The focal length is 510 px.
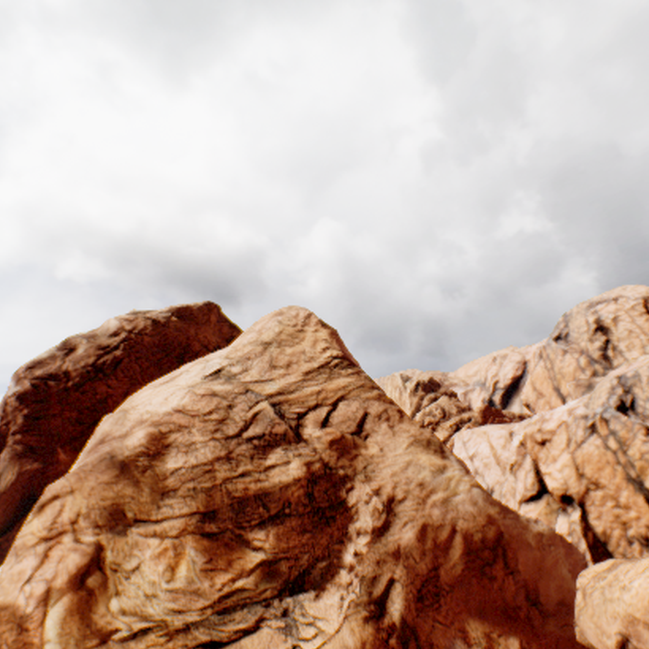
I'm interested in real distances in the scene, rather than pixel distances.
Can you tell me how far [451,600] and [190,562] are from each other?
37.6ft

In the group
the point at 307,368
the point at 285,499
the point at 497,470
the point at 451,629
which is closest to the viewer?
the point at 451,629

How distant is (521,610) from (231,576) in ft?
41.5

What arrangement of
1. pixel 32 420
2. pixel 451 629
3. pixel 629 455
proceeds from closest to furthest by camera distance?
pixel 451 629, pixel 629 455, pixel 32 420

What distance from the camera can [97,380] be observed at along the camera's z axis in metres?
47.9

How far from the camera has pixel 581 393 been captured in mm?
56652

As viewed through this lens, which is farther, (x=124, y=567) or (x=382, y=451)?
(x=382, y=451)

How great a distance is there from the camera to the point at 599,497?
137ft

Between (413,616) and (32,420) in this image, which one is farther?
(32,420)

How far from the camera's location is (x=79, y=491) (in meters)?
26.7

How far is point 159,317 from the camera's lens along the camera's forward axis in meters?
54.6

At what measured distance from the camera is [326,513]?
2571 centimetres

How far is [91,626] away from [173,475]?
625 cm

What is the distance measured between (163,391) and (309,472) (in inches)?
438

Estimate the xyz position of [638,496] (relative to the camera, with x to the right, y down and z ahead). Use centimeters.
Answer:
(2406, 1292, 3924)

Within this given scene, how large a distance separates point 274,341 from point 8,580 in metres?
18.5

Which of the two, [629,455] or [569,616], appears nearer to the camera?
[569,616]

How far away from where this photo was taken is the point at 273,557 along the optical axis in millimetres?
24457

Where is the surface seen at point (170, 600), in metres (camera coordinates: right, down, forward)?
(-6.28, 11.23, 23.15)

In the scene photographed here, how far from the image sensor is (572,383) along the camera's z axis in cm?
5894

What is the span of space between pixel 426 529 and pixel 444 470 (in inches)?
136

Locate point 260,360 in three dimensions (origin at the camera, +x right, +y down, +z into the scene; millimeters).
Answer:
(-4189, 2204, 34857)

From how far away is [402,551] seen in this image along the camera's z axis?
24.1 metres
